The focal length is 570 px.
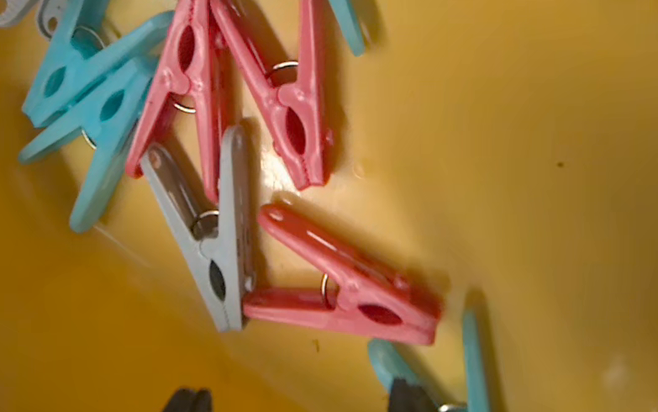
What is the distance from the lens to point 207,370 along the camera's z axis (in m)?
0.175

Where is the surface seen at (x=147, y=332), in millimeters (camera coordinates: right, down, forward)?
(-54, 33, 175)

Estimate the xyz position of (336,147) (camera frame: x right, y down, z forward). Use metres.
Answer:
(0.002, -0.016, 0.162)

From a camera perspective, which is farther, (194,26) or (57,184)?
(57,184)

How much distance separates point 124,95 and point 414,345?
106 millimetres

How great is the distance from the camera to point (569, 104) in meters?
0.147

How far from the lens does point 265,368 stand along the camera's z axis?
181 mm

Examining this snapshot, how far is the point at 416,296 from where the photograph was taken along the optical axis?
0.541 ft

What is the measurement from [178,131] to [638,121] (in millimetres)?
125

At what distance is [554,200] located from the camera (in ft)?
0.507

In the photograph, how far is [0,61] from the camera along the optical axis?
6.29 inches

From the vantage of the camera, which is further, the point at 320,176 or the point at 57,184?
the point at 57,184

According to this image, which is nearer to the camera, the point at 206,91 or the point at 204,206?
the point at 206,91

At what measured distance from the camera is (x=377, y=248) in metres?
0.168

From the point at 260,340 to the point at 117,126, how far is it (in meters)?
0.074

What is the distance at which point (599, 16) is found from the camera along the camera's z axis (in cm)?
13.9

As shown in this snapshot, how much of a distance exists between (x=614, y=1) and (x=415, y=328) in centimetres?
9.3

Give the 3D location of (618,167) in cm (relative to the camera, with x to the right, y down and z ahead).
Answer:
(7.4, -1.0, 14.9)

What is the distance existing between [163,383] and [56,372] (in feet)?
0.092

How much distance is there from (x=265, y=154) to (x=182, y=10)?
0.148ft

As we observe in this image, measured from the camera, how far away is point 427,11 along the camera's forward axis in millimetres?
146
